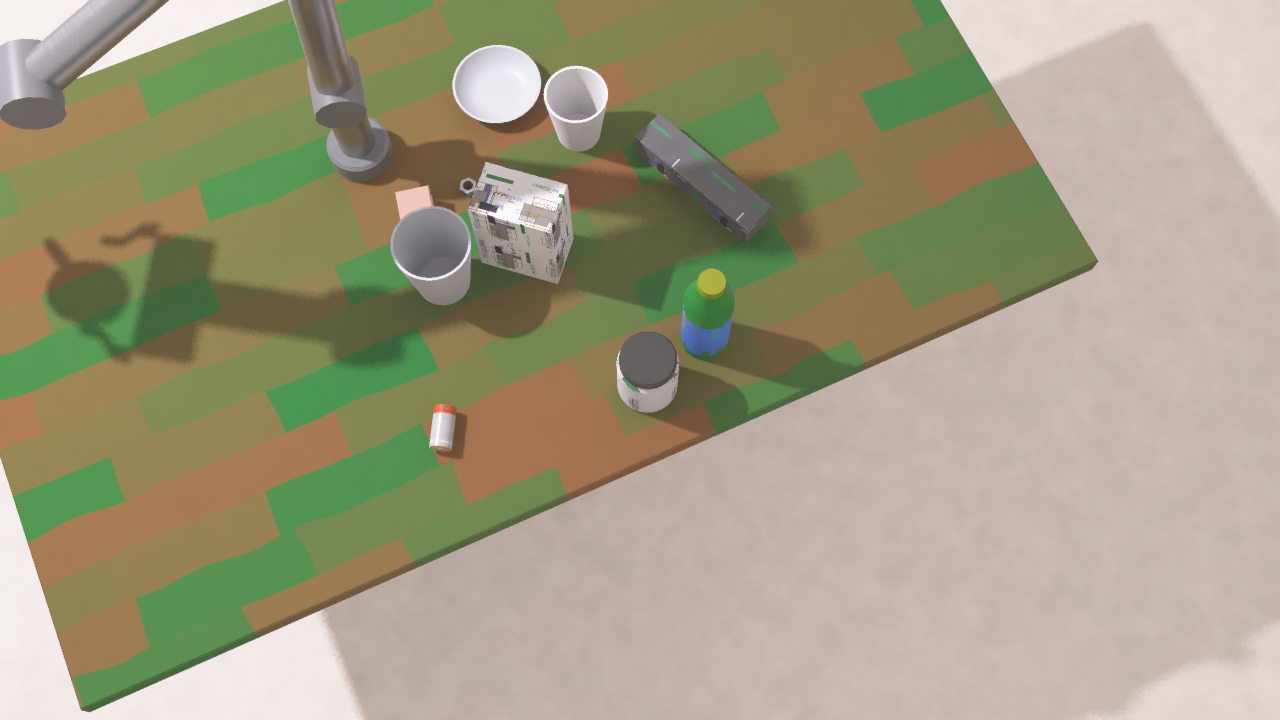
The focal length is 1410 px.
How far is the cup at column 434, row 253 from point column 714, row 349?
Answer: 0.36 m
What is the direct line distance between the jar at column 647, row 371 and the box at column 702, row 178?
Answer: 0.28 m
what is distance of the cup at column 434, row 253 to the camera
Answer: 1.69 m
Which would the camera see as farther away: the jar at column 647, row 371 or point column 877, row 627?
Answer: point column 877, row 627
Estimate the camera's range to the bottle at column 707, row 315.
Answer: 1.54 m
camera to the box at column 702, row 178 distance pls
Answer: 1.70 m
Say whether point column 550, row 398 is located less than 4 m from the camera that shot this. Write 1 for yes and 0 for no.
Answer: 1
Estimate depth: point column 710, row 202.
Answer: 1.69 m
